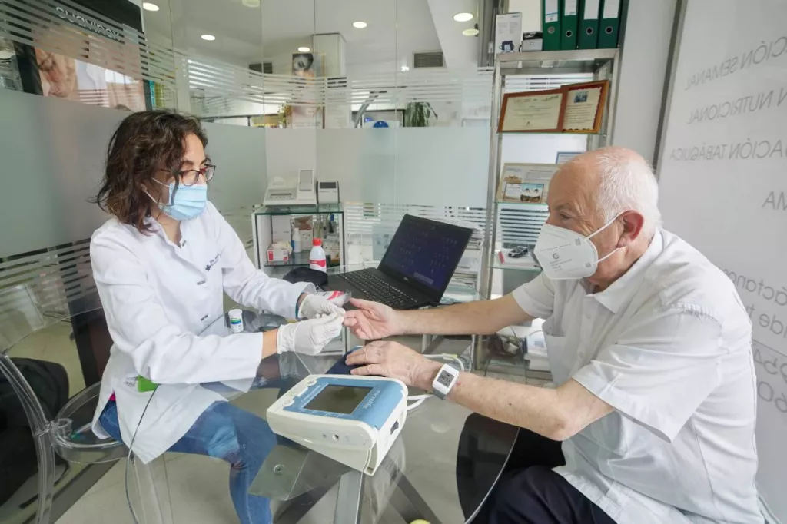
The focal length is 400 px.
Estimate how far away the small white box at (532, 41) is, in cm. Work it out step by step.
Edge pixels: (521, 42), (542, 41)
Physical size: about 11.0 cm
Apparent size = sqrt((542 - 521)^2 + (42 - 41)^2) = 21 px
Depth = focal length * physical size / apparent size = 400 * 11.0 / 21 = 209.5 cm
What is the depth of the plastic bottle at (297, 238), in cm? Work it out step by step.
Edge pixels: (295, 227), (297, 253)
Physical size: about 16.8 cm
Apparent size = sqrt((297 - 295)^2 + (253 - 227)^2) = 26 px
Depth = focal length * physical size / apparent size = 400 * 16.8 / 26 = 258.5 cm
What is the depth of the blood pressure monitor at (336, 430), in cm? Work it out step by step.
Edge pixels: (267, 420), (406, 420)
Physical size: about 27.3 cm
Apparent size = 406 - 267 = 139 px
Depth = focal length * physical size / apparent size = 400 * 27.3 / 139 = 78.6 cm
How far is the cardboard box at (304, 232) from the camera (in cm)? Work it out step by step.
Edge pixels: (302, 215), (302, 250)
Physical size: about 22.6 cm
Apparent size = 250 - 215 = 35 px
Depth = focal length * physical size / apparent size = 400 * 22.6 / 35 = 258.3 cm
